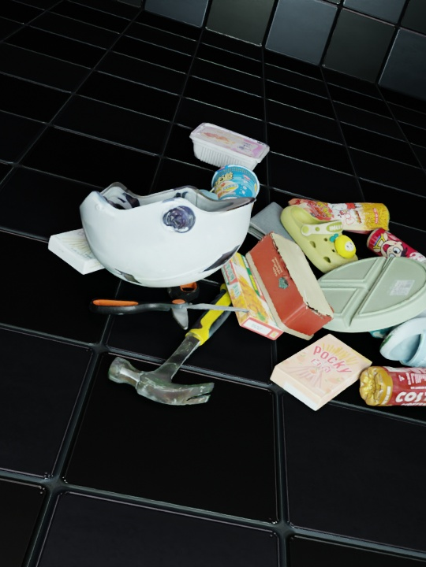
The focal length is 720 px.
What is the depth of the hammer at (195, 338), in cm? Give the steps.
Edge pixels: (108, 378), (230, 300)
Actual span across the view ≈ 20.8 cm
Span in the image = sqrt((230 - 108)^2 + (378 - 300)^2) = 145 px
Distance = focal length * actual span / span in the image = 720 * 20.8 / 145 = 103.3 cm
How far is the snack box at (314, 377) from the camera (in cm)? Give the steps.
Edge pixels: (270, 379), (371, 362)
Actual span across the view ≈ 15.1 cm
Span in the image = sqrt((371 - 270)^2 + (379 - 362)^2) = 102 px
Distance = focal length * actual span / span in the image = 720 * 15.1 / 102 = 106.6 cm
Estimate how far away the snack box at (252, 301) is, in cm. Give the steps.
Edge pixels: (231, 257), (275, 339)
Actual span across the view ≈ 14.7 cm
Span in the image = sqrt((275 - 231)^2 + (339 - 257)^2) = 93 px
Distance = focal length * actual span / span in the image = 720 * 14.7 / 93 = 113.8 cm
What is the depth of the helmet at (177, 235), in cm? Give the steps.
Edge pixels: (80, 220), (248, 228)
Actual span across the view ≈ 25.3 cm
Span in the image = sqrt((248 - 80)^2 + (228 - 220)^2) = 168 px
Distance = focal length * actual span / span in the image = 720 * 25.3 / 168 = 108.4 cm
